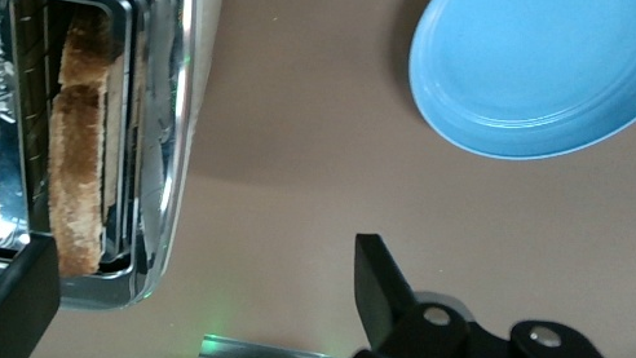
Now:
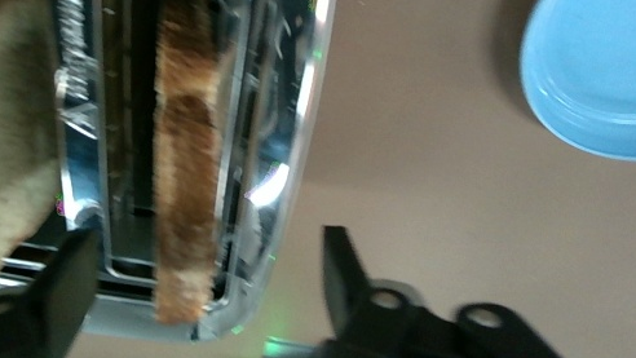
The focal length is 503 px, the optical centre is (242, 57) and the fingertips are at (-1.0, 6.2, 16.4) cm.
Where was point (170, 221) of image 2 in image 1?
[60, 180]
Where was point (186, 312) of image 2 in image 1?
[79, 260]
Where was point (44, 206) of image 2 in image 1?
out of view
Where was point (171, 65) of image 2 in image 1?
[71, 62]
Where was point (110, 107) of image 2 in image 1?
[27, 97]
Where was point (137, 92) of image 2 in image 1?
[52, 85]
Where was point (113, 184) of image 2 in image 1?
[33, 164]
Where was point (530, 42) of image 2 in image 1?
[416, 52]
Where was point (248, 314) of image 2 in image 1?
[155, 282]
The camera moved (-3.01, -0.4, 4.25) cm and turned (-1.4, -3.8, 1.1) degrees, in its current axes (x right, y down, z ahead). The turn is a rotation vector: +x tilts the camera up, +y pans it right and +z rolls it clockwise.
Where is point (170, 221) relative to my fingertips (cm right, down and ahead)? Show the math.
Match in image 1: (60, 180)
Lens distortion: small
Corrected for the turn = (60, 180) rotated by (1.4, 3.8, -1.1) degrees = (100, 168)
Shift in x = 100 − 170 = -70 px
Pixels from centre = 100 − 242 = -142 px
Depth = (focal length × move right − pixels from centre × move ahead) ÷ shift = (503 × (-3.01) − (-142) × 4.25) ÷ (-70) = (-1514.03 − (-603.5)) ÷ (-70) = -910.53 ÷ (-70) = 13.0 cm
Right of the camera = (x − centre x) × depth ÷ focal length = (170 − 242) × 13.0 ÷ 503 = -1.9 cm
Down from the camera = (y − centre y) × depth ÷ focal length = (221 − 57) × 13.0 ÷ 503 = 4.2 cm
From the fingertips = (right, down, depth) − fingertips = (-1.9, 4.2, 13.0) − (-1.0, 6.2, 16.4) = (-0.9, -2.0, -3.4) cm
Between the fingers? no
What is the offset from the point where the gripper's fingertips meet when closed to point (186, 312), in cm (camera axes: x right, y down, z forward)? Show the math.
Match in image 1: (79, 260)
Lens distortion: small
Corrected for the turn = (79, 260) rotated by (1.4, 3.8, -1.1) degrees = (120, 245)
Shift in y = 245 − 312 = -67 px
Pixels from centre = 245 − 57 = 188 px
Depth = (focal length × move down − pixels from centre × move ahead) ÷ shift = (503 × (-0.4) − 188 × 4.25) ÷ (-67) = (-201.2 − 799) ÷ (-67) = -1000.2 ÷ (-67) = 14.9 cm
Right of the camera = (x − centre x) × depth ÷ focal length = (186 − 242) × 14.9 ÷ 503 = -1.7 cm
Down from the camera = (y − centre y) × depth ÷ focal length = (312 − 57) × 14.9 ÷ 503 = 7.6 cm
From the fingertips = (right, down, depth) − fingertips = (-1.7, 7.6, 14.9) − (-1.0, 6.2, 16.4) = (-0.7, 1.4, -1.5) cm
Between the fingers? maybe
